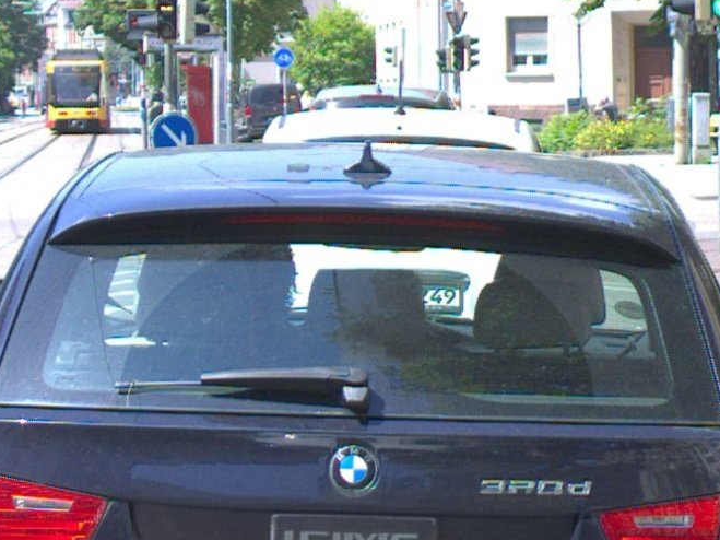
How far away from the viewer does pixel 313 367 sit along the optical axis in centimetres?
799

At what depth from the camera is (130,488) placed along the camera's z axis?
613 cm

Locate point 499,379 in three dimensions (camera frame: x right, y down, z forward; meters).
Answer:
(0.27, 0.21, 7.14)

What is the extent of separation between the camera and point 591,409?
6328 millimetres

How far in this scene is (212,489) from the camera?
615cm

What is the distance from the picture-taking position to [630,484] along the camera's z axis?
625 cm

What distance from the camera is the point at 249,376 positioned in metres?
7.48

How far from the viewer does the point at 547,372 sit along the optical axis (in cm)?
694

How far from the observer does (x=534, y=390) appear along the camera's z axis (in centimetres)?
779

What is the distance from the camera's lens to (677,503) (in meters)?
6.15
